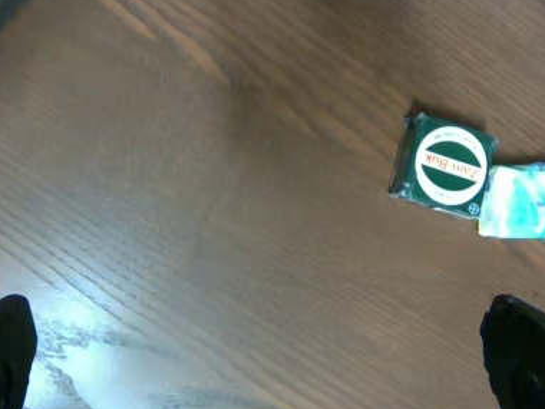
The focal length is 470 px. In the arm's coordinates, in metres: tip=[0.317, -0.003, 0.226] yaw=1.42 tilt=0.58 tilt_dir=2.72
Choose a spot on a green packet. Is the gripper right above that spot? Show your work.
Green packet: pixel (443, 160)
Going straight down, the gripper lands at: (194, 240)
Error right in the image ≈ 0.173 m
Error up in the image ≈ 0.057 m
Image right, in the arm's axes = (cos(yaw), sin(yaw)) = (cos(1.42), sin(1.42)) = (0.150, 0.989)
Image up, in the arm's axes = (-sin(yaw), cos(yaw)) = (-0.989, 0.150)
Move = error right · image right + error up · image up = 0.173 · (0.150, 0.989) + 0.057 · (-0.989, 0.150) = (-0.030, 0.180) m
Goal = tip + move = (0.317, -0.003) + (-0.030, 0.180) = (0.287, 0.177) m
Distance to move = √((-0.030)² + 0.180²) = 0.182 m
Lined up (within 0.02 m)? 0.182 ≥ 0.02, so no
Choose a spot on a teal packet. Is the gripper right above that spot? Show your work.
Teal packet: pixel (532, 208)
Going straight down, the gripper lands at: (194, 240)
Error right in the image ≈ 0.239 m
Error up in the image ≈ 0.023 m
Image right, in the arm's axes = (cos(yaw), sin(yaw)) = (cos(1.42), sin(1.42)) = (0.150, 0.989)
Image up, in the arm's axes = (-sin(yaw), cos(yaw)) = (-0.989, 0.150)
Move = error right · image right + error up · image up = 0.239 · (0.150, 0.989) + 0.023 · (-0.989, 0.150) = (0.013, 0.240) m
Goal = tip + move = (0.317, -0.003) + (0.013, 0.240) = (0.330, 0.237) m
Distance to move = √(0.013² + 0.240²) = 0.240 m
Lined up (within 0.02 m)? 0.240 ≥ 0.02, so no
